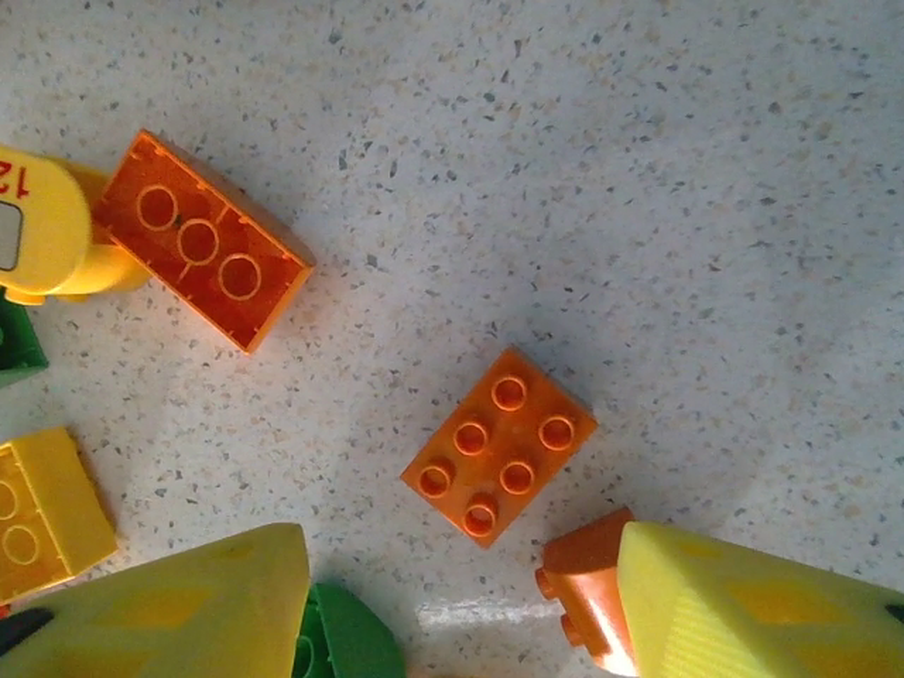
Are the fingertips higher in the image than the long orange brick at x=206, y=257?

No

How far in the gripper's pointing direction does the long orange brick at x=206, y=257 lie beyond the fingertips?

0.084m

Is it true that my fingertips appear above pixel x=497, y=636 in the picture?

Yes

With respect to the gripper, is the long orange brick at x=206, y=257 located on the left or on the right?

Left

